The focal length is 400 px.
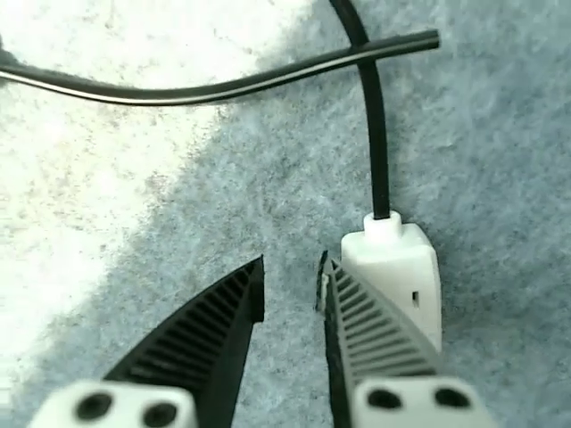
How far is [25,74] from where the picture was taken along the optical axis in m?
0.122

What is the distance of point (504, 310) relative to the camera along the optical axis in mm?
153

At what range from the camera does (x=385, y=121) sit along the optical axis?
12.5 cm

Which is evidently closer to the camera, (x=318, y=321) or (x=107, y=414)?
(x=107, y=414)

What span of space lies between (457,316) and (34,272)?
0.534ft

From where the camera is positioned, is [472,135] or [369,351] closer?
[369,351]

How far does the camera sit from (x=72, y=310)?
0.161 metres

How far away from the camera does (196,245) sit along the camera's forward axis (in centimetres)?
14.6

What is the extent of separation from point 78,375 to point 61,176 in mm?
93

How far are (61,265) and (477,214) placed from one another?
5.98 inches

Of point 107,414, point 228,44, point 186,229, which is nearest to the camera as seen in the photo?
point 107,414

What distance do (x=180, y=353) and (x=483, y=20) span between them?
118mm

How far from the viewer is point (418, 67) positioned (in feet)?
0.388

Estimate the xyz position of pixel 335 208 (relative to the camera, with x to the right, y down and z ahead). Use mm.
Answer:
(17, -2, 137)

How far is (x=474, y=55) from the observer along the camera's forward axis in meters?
0.117

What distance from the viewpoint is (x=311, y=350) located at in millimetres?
165

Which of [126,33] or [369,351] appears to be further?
[126,33]

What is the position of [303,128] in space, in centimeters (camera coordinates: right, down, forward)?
(0.6, -2.7, 12.7)

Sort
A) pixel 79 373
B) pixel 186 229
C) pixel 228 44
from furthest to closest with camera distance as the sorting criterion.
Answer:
pixel 79 373
pixel 186 229
pixel 228 44

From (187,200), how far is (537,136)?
0.375ft

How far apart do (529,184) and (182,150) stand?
11.4 centimetres

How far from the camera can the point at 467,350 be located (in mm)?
163

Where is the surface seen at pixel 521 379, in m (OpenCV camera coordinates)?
(0.098, 0.069, 0.168)
